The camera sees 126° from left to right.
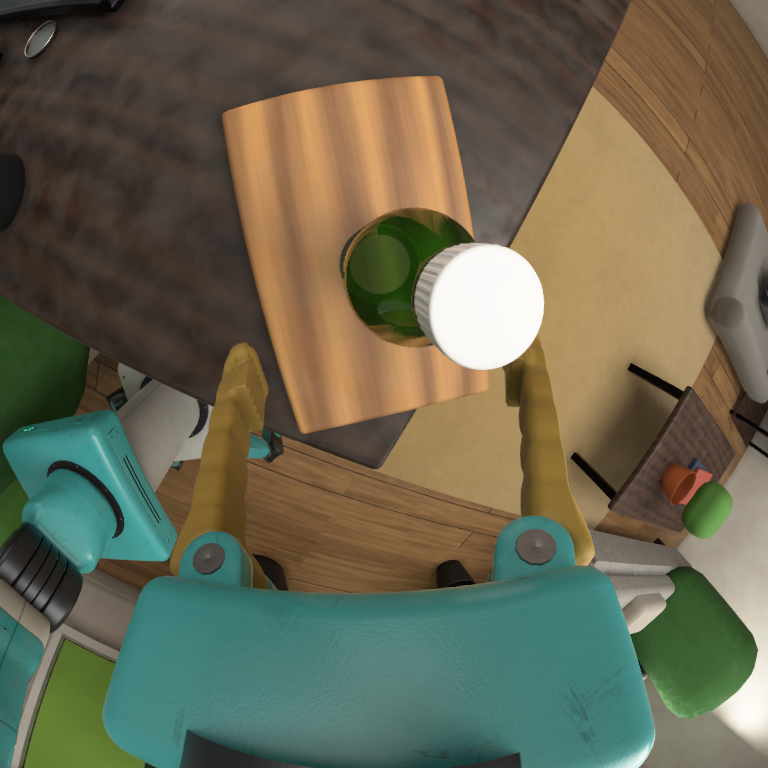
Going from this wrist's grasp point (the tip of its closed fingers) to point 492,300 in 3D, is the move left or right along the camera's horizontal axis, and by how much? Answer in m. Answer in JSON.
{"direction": "right", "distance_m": 0.030}

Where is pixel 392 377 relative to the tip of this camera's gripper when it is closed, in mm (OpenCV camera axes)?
(10, 10, 152)

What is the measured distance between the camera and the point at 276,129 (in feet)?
0.746

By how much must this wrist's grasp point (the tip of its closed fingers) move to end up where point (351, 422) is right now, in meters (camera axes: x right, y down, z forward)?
(-0.030, 0.054, 0.165)

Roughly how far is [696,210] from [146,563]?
371.4cm

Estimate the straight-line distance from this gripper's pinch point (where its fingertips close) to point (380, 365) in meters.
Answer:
0.146

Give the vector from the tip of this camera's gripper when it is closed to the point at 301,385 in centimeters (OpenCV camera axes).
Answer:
(-7.5, 1.7, 14.2)

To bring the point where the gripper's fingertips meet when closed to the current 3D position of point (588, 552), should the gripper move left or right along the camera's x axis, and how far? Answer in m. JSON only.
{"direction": "right", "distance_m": 0.049}

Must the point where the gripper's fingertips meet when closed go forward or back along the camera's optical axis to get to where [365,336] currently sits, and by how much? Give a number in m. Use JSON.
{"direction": "forward", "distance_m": 0.133}

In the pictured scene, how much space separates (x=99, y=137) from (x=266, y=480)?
1390 millimetres

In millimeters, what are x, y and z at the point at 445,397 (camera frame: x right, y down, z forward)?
(62, 14, 345)

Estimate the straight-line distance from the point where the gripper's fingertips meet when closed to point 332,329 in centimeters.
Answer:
13.8

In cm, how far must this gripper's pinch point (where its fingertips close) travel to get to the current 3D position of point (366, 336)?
13.7

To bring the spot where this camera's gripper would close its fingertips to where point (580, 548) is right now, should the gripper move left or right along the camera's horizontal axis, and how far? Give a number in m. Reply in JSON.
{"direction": "right", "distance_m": 0.047}

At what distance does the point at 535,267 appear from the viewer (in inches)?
46.95

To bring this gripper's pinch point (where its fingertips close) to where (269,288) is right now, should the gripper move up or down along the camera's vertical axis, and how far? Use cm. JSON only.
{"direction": "up", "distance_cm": 6.6}

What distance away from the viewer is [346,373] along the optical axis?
0.320 metres

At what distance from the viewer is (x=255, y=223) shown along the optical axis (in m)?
0.257

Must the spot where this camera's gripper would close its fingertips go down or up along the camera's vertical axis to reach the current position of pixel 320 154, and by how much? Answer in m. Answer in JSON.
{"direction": "up", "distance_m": 0.175}

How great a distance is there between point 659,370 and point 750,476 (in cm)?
250.9
